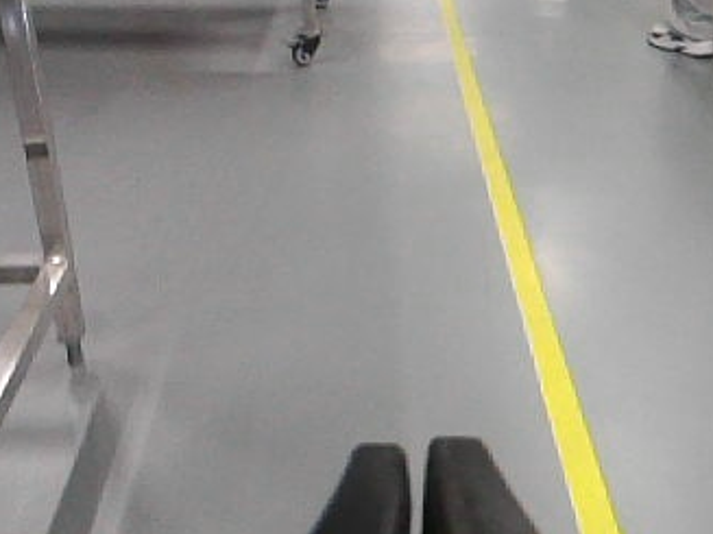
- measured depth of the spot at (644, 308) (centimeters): 202
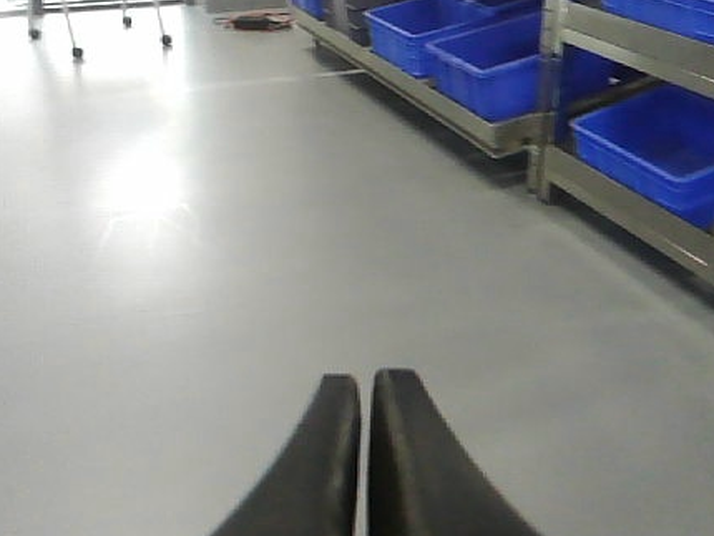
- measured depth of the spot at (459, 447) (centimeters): 9
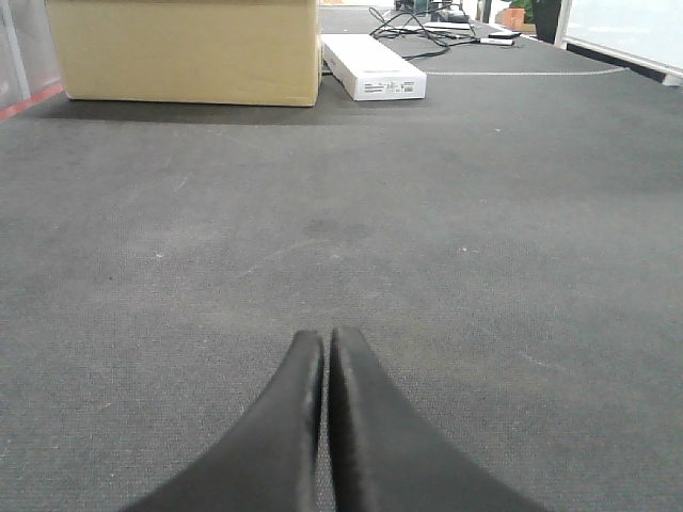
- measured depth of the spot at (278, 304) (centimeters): 41
